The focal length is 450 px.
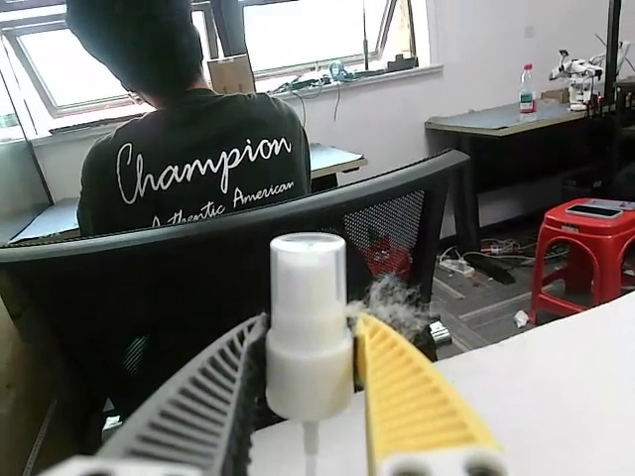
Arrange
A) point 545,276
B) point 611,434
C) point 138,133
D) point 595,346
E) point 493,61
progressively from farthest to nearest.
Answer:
point 493,61 → point 545,276 → point 138,133 → point 595,346 → point 611,434

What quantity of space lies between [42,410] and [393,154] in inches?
65.95

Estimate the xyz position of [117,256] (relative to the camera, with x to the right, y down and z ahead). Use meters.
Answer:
(-0.167, 0.014, 0.375)

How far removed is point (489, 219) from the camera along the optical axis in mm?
2318

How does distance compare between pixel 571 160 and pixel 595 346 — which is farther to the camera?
pixel 571 160

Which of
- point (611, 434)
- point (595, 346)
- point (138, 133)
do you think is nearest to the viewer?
point (611, 434)

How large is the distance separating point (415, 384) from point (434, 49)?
221.3cm

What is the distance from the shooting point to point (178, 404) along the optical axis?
3.50 inches

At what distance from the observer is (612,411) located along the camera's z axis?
0.332 metres

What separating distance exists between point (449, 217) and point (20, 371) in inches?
73.54

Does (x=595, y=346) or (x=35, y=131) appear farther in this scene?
(x=35, y=131)

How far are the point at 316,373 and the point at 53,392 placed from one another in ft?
5.146

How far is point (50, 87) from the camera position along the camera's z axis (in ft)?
6.298

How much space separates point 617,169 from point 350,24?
1298 millimetres

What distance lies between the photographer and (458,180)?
2.077 m

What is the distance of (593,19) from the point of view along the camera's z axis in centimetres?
224.5

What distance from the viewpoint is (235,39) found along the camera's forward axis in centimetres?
192.1

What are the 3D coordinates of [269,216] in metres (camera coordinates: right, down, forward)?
(-0.043, -0.020, 0.394)

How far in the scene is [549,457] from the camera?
1.008 feet

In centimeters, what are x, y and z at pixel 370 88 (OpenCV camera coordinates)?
(23.5, -67.6, 200.9)

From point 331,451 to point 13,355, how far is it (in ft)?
3.944

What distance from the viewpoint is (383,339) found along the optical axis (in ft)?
0.378
